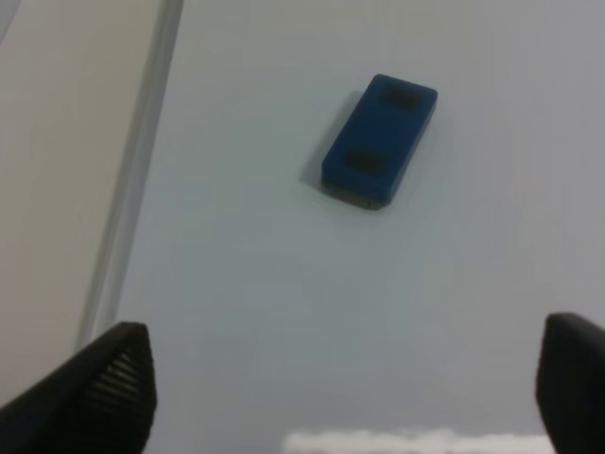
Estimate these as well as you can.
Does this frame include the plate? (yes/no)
No
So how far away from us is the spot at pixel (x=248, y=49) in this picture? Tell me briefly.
It's roughly 48.5 centimeters from the lens.
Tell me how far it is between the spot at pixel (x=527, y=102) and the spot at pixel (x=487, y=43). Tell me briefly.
Around 6.9 centimeters.
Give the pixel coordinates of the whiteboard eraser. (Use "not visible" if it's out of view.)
(x=380, y=141)
